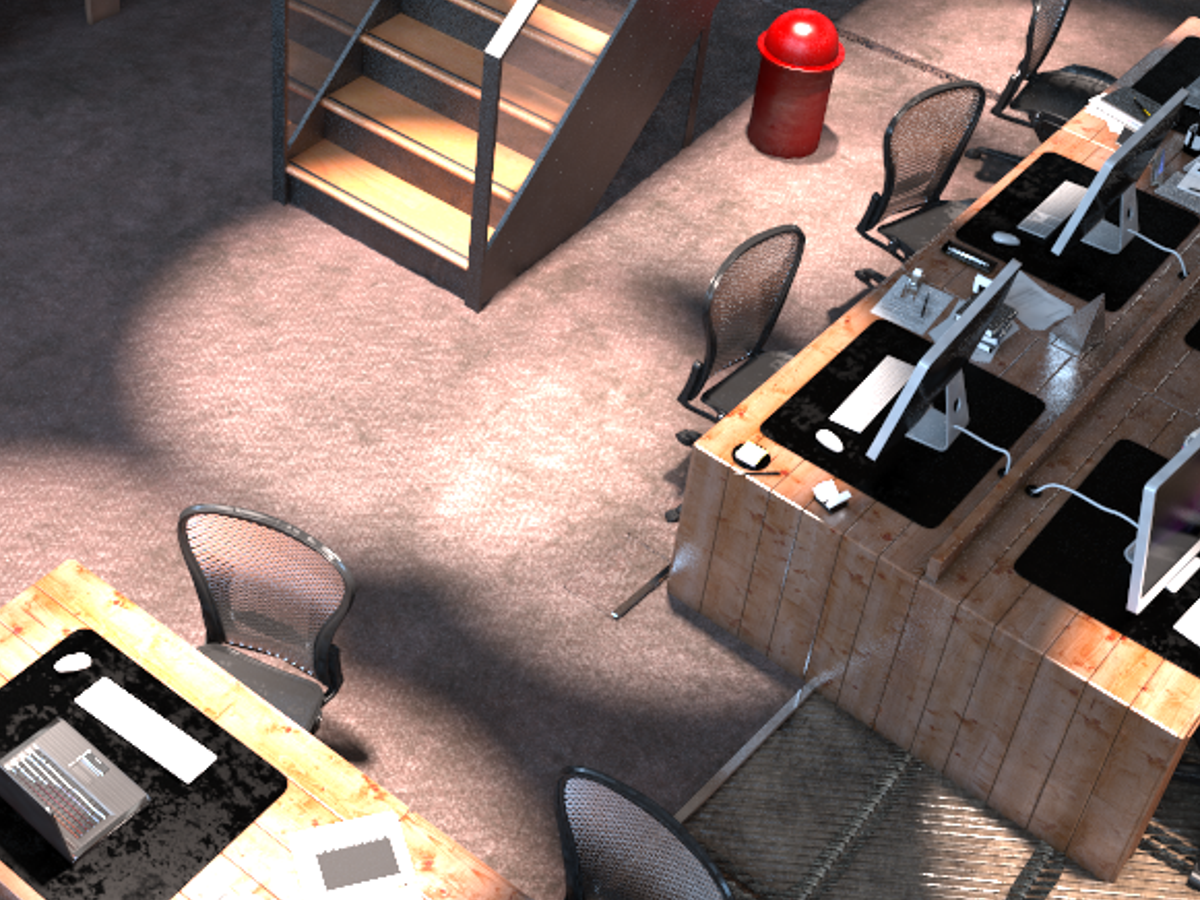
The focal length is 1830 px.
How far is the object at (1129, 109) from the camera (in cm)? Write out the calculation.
Opposite edges: (1084, 108), (1164, 108)
Physical size ≈ 34.7 cm
Apparent size = 1164 − 1084 = 80 px
Distance from the camera = focal length × physical size ÷ apparent size = 1830 × 34.7 ÷ 80 = 793.8 cm
